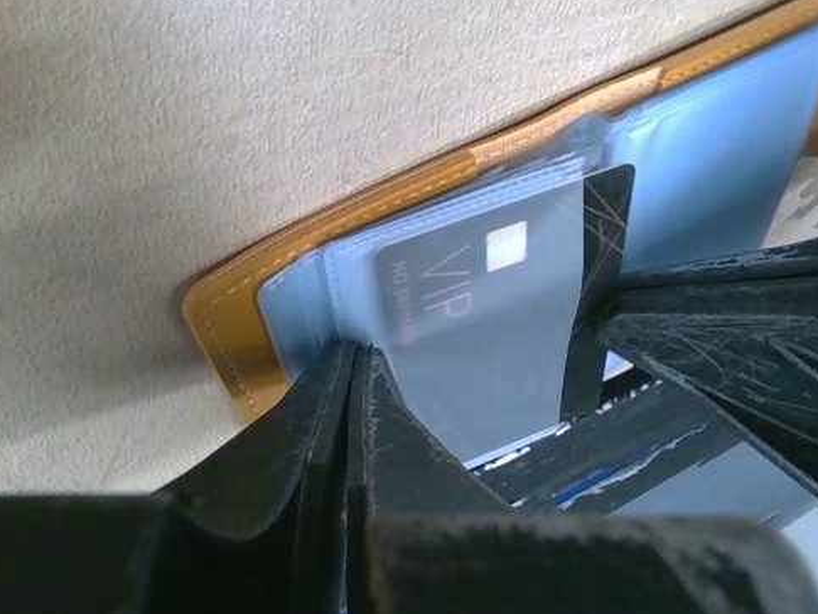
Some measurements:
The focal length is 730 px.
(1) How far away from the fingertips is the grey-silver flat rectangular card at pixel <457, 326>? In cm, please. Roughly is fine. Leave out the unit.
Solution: 2
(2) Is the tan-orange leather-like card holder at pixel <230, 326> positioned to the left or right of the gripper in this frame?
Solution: left
